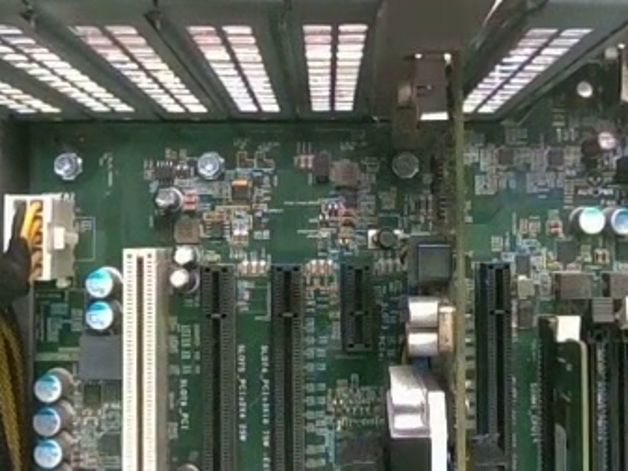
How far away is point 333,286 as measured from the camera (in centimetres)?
22.2

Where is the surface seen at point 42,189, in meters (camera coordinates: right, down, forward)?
(-0.080, -0.014, 0.226)

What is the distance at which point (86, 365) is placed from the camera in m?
0.220

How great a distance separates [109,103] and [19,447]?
100 mm

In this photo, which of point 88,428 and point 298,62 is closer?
point 298,62

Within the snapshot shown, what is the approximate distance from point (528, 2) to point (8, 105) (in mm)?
141

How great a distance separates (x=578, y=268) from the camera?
22.0 centimetres

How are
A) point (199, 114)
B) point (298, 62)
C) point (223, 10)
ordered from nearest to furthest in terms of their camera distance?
point (223, 10) → point (298, 62) → point (199, 114)

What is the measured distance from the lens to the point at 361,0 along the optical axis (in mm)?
116

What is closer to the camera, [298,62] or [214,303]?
[298,62]

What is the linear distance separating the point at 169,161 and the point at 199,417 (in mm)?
77

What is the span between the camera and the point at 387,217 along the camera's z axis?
0.222m

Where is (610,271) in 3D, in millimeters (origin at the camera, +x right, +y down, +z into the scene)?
(91, 11, 220)

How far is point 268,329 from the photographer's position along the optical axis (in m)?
0.222

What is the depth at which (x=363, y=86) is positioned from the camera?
0.178 m

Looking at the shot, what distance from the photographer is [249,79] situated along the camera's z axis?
17.0 centimetres

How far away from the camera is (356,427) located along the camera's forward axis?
0.221 metres

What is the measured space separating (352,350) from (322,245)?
3.2cm

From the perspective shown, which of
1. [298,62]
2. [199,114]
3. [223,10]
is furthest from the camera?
[199,114]

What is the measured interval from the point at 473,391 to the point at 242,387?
6.9cm

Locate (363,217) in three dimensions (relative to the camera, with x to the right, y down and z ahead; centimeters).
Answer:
(1.5, -0.5, 22.3)

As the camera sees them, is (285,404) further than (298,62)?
Yes
